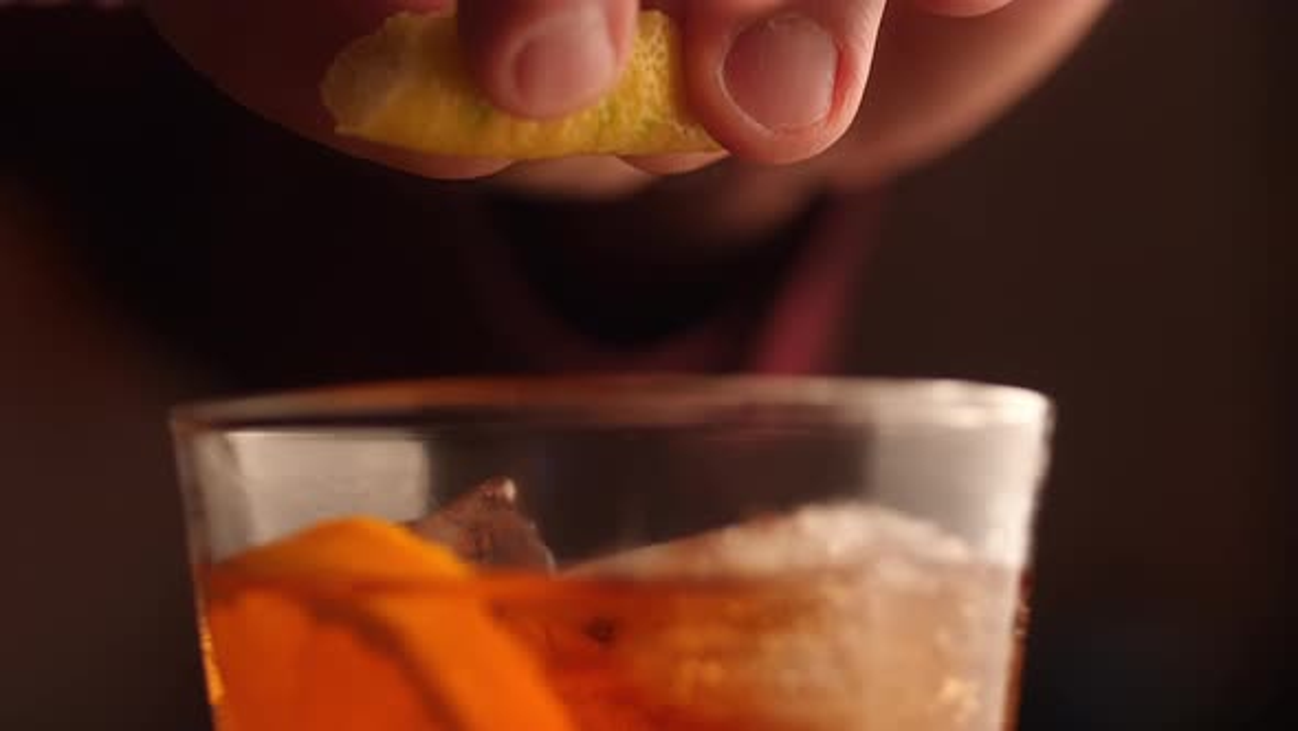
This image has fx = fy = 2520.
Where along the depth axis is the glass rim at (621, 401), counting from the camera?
24.6 cm.

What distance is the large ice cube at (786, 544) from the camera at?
24.6 cm.

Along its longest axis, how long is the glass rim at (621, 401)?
9.0 cm.

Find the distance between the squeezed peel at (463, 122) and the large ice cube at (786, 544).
5.4 cm.

